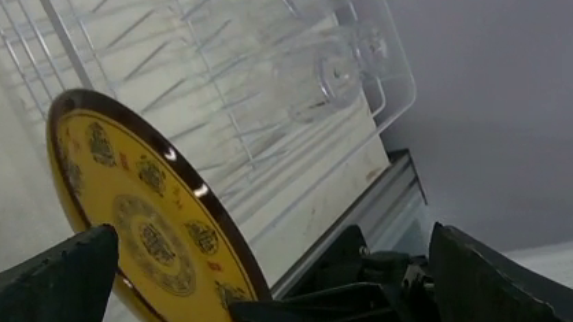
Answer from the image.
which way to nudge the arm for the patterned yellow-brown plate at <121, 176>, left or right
For the patterned yellow-brown plate at <121, 176>, it's left.

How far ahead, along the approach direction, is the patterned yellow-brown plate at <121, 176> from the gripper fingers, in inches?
It's 3 in.

